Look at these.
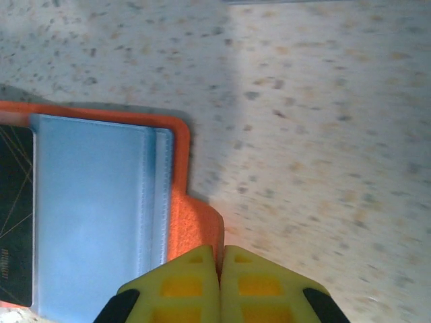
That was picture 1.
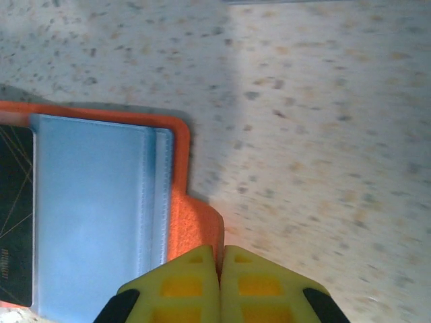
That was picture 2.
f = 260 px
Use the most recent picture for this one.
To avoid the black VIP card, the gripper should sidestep right.
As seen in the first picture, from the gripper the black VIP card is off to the left.
